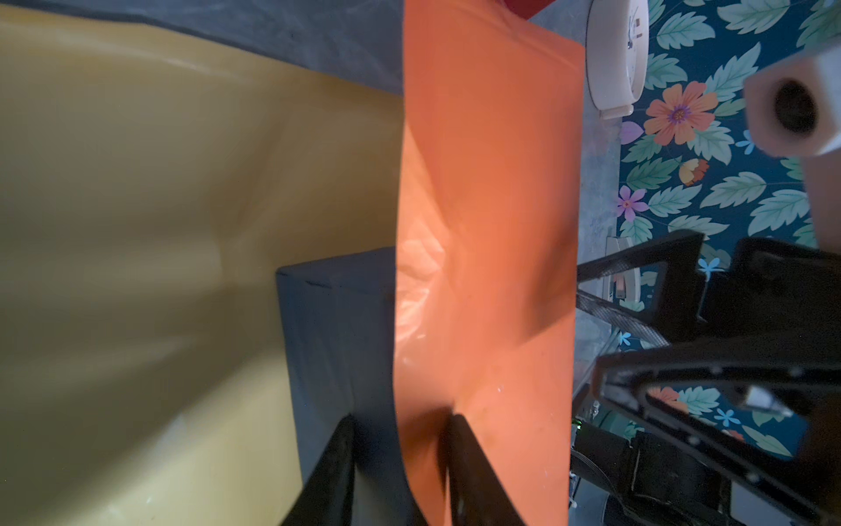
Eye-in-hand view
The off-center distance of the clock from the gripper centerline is 0.240 meters to the right.
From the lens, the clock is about 0.327 meters away.
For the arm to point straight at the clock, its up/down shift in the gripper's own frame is 0.163 meters up.
